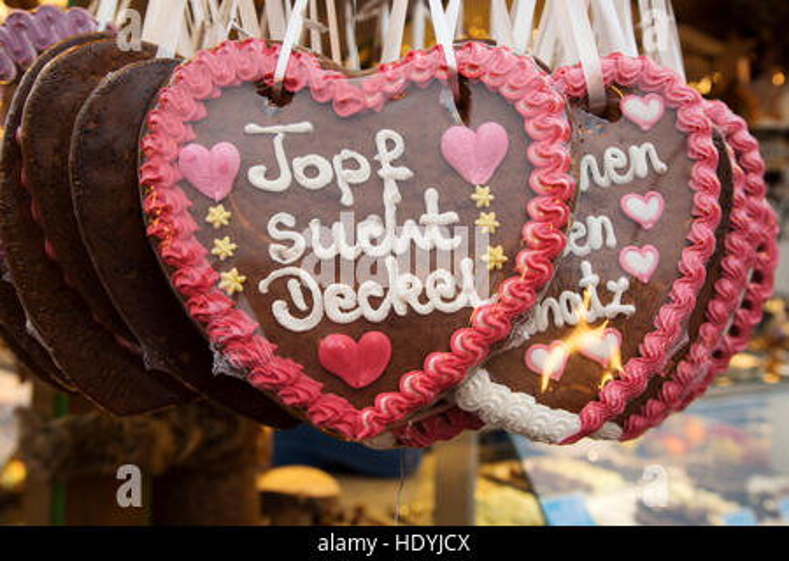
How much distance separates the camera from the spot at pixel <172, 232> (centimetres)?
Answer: 39.7 cm
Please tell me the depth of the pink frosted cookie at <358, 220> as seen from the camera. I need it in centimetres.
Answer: 40.6 cm
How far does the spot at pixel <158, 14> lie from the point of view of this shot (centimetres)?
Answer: 45.2 cm
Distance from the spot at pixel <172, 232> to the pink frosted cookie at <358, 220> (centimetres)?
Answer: 7.6 cm
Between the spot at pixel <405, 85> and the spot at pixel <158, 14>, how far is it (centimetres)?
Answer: 12.6 cm
